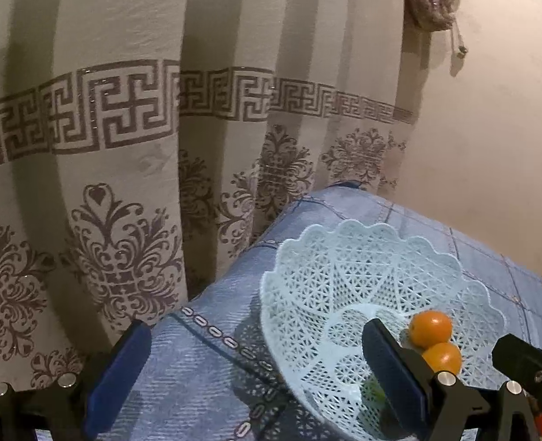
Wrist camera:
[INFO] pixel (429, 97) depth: 0.868 m
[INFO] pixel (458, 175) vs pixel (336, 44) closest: Pixel (336, 44)
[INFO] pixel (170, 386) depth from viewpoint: 0.148 m
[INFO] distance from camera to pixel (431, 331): 0.179 m
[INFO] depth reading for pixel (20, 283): 0.155 m
